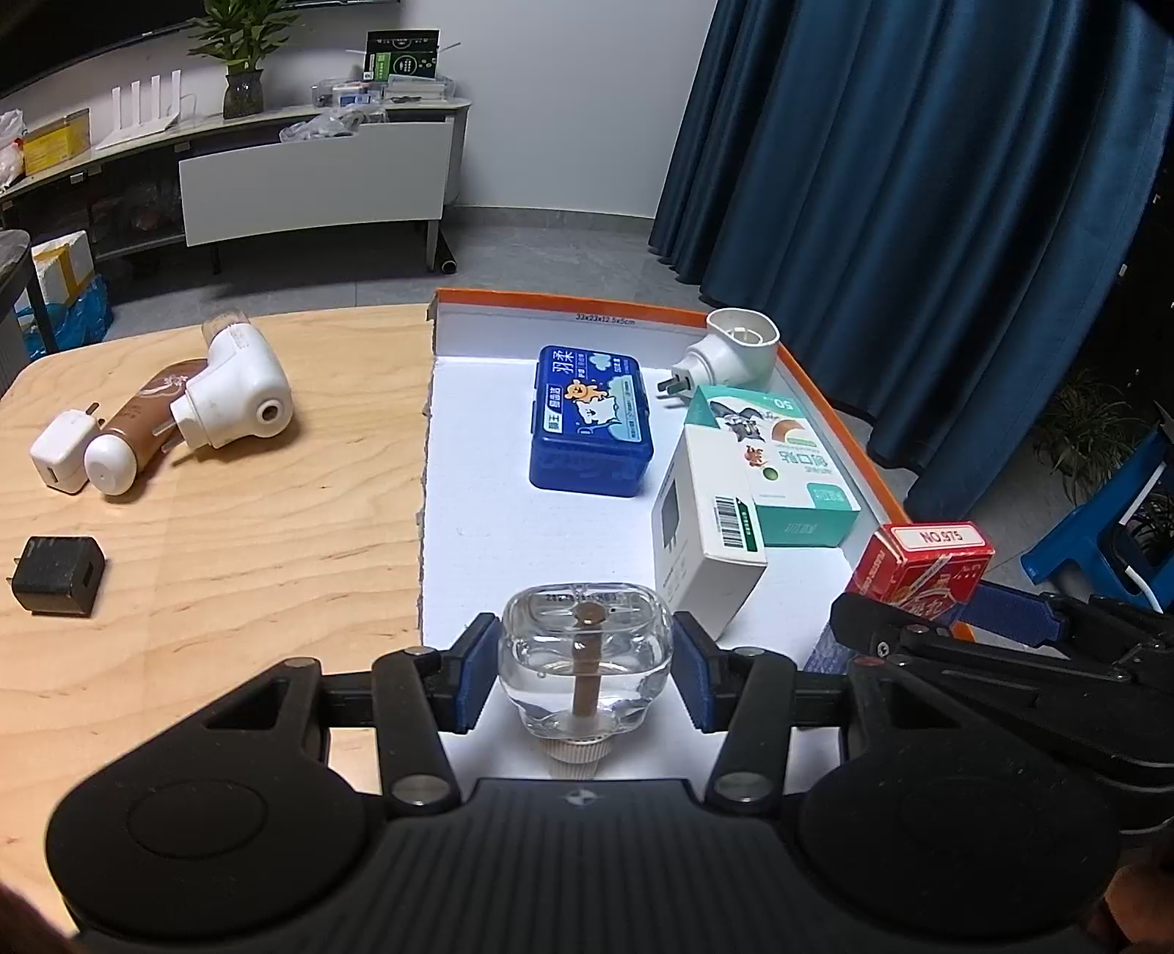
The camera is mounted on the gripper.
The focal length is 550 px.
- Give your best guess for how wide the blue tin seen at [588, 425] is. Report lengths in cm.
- 5.8 centimetres
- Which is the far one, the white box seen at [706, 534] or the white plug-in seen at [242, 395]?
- The white plug-in
